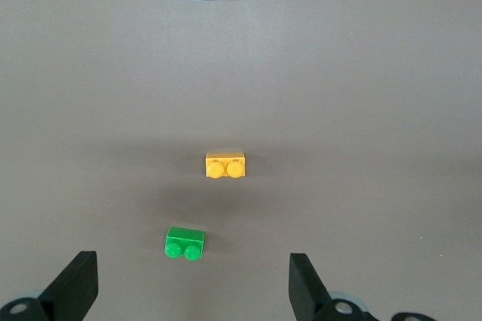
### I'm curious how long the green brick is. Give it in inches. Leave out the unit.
2.4

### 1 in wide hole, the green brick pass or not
No

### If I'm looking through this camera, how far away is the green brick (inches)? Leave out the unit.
21.0

